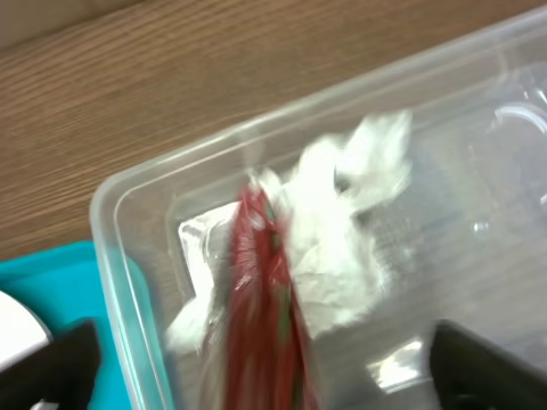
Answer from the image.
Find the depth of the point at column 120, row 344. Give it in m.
Around 0.166m.
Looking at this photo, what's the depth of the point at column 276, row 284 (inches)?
The camera is 9.3in from the point at column 276, row 284.
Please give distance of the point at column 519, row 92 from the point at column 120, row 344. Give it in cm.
My estimate is 31.0cm.
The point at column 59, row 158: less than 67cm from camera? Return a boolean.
True
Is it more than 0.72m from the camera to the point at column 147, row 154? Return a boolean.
False
